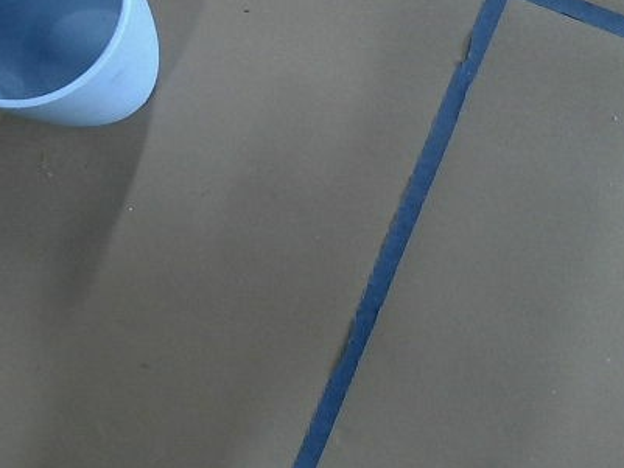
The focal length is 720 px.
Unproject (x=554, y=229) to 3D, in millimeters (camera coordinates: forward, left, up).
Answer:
(341, -112, 3)

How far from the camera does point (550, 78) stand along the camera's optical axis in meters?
0.342

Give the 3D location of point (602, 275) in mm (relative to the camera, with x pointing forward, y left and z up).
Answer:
(341, -134, -19)

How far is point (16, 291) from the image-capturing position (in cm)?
33.8

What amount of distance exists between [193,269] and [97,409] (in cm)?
7.9

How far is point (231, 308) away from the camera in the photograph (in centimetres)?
33.9

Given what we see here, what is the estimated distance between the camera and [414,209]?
13.41 inches

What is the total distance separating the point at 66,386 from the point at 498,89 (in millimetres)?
247

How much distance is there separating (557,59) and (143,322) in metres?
0.232

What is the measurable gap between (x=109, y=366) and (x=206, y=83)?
14.2cm

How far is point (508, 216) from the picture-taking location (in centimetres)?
34.1

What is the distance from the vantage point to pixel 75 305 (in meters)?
0.338

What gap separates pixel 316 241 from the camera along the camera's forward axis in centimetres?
34.0

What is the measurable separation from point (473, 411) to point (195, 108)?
19.2 centimetres

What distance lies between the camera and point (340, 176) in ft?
1.117

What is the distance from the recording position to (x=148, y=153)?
0.340 meters

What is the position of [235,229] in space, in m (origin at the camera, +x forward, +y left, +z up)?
(0.339, 0.036, 0.002)

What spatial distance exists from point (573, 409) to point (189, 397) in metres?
0.176
